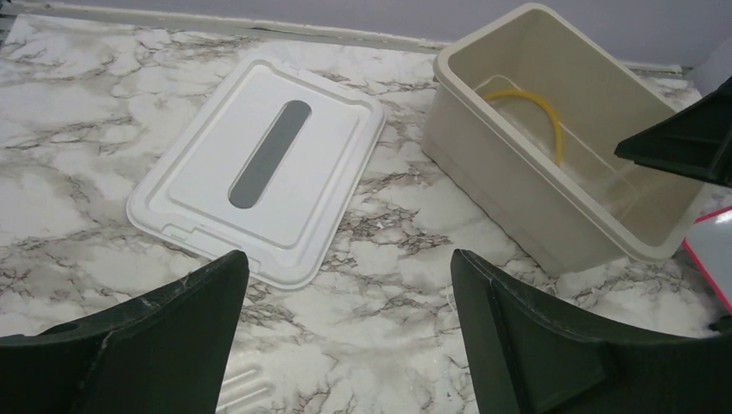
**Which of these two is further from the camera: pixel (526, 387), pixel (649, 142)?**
pixel (649, 142)

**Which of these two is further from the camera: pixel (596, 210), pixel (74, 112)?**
pixel (74, 112)

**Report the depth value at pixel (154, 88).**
around 475 millimeters

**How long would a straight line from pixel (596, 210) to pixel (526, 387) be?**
around 305 millimeters

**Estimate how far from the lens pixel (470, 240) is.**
around 463 millimeters

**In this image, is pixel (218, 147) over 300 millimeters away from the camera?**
yes

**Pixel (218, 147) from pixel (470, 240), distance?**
around 322 millimeters

